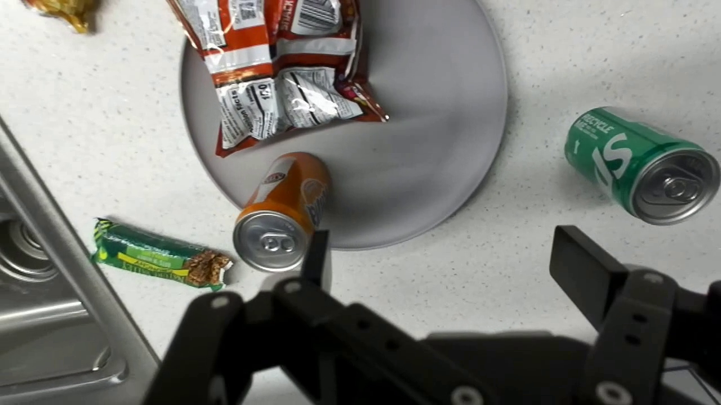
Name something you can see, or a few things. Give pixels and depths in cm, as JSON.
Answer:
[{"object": "orange can", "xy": [298, 180], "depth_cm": 31.7}]

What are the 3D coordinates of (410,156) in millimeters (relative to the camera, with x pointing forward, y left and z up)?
(361, -41, 41)

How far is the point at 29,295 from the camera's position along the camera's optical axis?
46.5cm

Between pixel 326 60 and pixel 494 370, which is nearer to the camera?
pixel 494 370

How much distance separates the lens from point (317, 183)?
0.34m

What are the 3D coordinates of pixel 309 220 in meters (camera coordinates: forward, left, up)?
(0.292, 0.038, -0.012)

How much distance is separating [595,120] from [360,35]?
0.19 meters

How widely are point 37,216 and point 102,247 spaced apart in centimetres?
8.1

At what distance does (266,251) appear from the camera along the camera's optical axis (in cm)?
29.0

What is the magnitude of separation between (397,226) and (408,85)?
0.426 feet

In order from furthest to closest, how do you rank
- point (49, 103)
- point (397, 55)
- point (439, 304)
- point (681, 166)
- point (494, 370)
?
point (439, 304) > point (49, 103) > point (397, 55) > point (681, 166) > point (494, 370)

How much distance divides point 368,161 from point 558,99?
0.16 metres

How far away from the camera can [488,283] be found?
0.42 meters

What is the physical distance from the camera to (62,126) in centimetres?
36.7

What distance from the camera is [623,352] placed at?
0.08 meters

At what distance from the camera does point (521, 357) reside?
0.09 m

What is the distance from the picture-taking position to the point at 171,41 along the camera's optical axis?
330mm

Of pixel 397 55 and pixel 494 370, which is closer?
pixel 494 370
